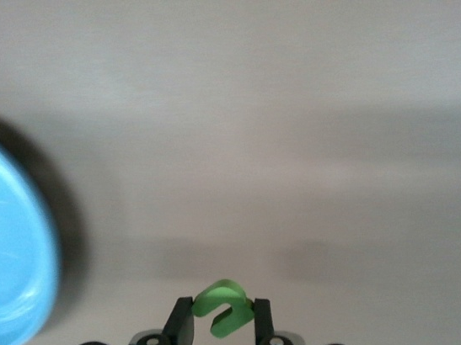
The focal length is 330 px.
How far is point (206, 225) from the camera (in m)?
0.231
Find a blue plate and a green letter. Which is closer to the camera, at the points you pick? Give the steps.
Blue plate: at (5, 277), depth ~ 25.6 cm
Green letter: at (219, 296), depth ~ 14.8 cm
Comparison: 14.8 < 25.6
Answer: green letter
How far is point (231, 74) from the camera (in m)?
0.201
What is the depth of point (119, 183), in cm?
22.9
